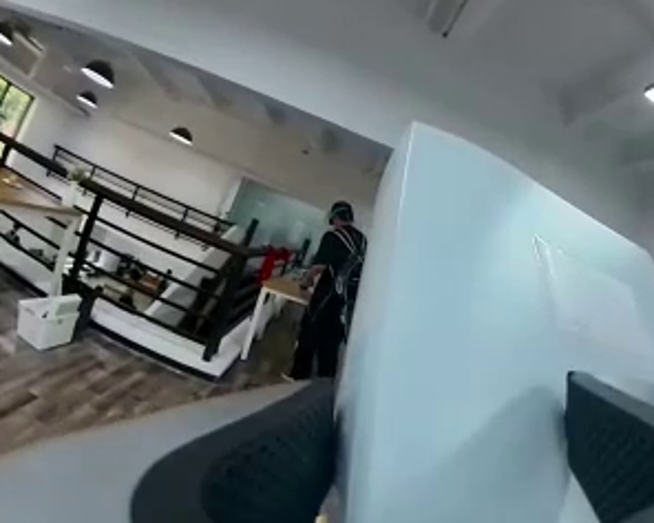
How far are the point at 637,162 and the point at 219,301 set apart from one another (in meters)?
4.087

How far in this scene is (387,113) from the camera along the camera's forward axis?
2464 millimetres

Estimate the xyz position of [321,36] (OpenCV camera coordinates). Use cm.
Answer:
(-16.3, -178.8, 243.8)

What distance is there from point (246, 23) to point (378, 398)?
122.87 inches

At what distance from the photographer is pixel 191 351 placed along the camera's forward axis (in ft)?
8.740

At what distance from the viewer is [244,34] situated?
2447 millimetres

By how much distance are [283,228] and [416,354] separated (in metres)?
6.709

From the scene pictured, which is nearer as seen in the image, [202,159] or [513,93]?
[513,93]

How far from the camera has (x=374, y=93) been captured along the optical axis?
8.076 ft

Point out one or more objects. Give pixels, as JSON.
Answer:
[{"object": "flat board", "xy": [493, 389]}]

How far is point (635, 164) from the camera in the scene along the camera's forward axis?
232.0cm

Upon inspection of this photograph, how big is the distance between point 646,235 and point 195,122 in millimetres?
7187

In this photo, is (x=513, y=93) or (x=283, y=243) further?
(x=283, y=243)

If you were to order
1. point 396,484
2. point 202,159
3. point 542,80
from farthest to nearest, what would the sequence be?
1. point 202,159
2. point 542,80
3. point 396,484

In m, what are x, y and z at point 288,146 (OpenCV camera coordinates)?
(-0.771, -2.055, 6.133)

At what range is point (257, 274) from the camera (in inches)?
131.31

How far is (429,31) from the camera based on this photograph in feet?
7.942

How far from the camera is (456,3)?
203.8cm
